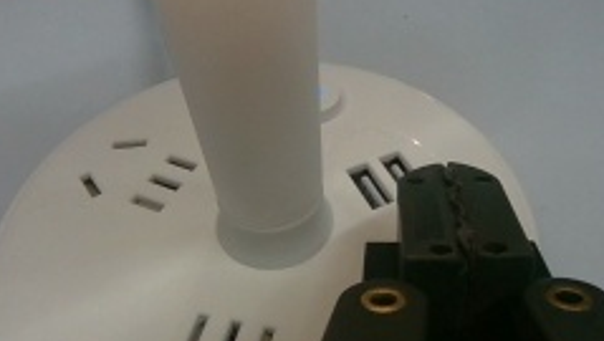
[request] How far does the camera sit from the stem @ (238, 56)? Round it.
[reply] The range from the camera to the stem @ (238, 56) is 8 centimetres.
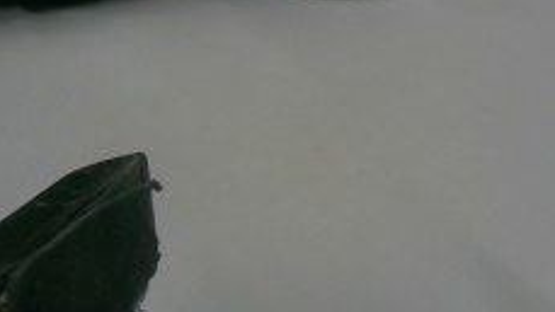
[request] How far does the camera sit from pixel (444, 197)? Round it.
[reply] The range from the camera to pixel (444, 197) is 22 centimetres.
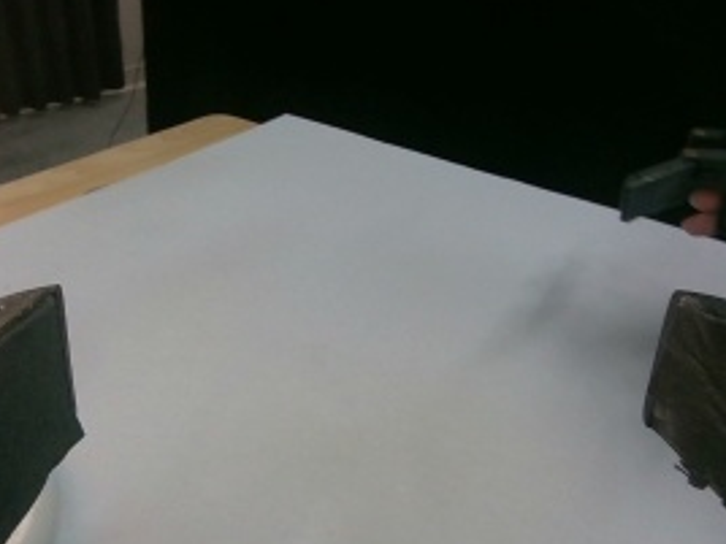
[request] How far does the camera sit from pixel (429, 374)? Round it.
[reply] The range from the camera to pixel (429, 374) is 33 centimetres.
